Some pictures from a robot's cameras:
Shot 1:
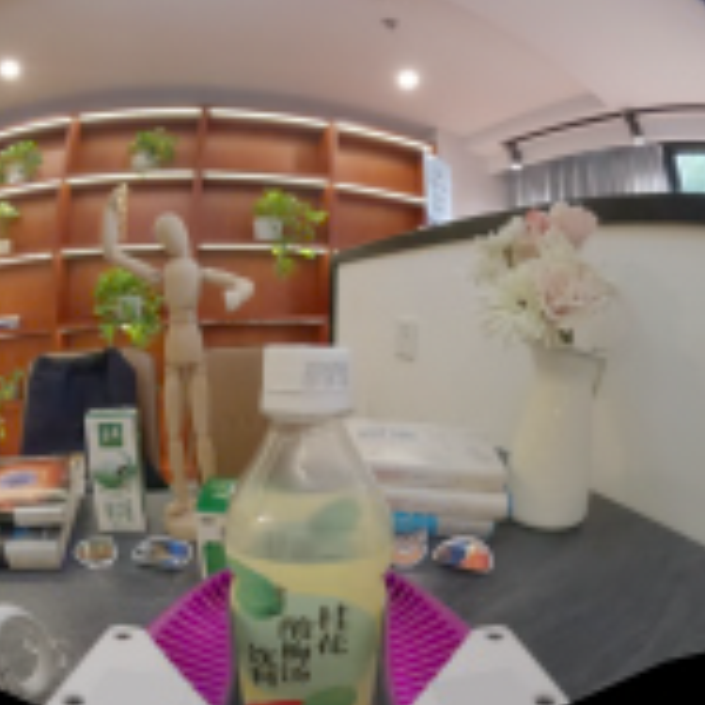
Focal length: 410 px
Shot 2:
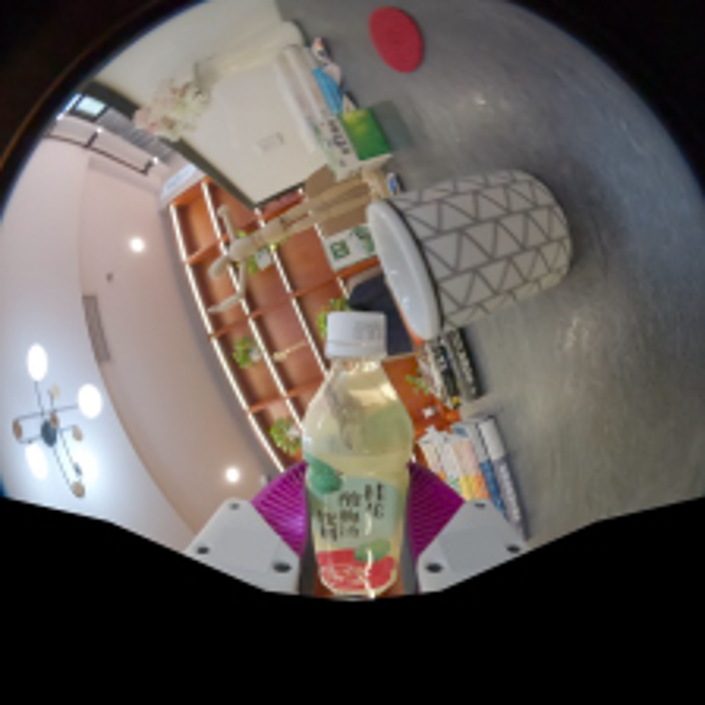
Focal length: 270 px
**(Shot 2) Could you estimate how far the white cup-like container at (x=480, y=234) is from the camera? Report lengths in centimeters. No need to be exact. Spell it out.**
ten centimetres

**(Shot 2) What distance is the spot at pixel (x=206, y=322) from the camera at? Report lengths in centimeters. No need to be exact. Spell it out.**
two hundred thirty-four centimetres

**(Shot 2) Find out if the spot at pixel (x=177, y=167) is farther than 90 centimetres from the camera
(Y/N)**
Y

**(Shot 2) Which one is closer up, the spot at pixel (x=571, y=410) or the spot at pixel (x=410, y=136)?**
the spot at pixel (x=571, y=410)

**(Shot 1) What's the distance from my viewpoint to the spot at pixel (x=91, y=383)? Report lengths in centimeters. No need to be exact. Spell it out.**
eighty-six centimetres

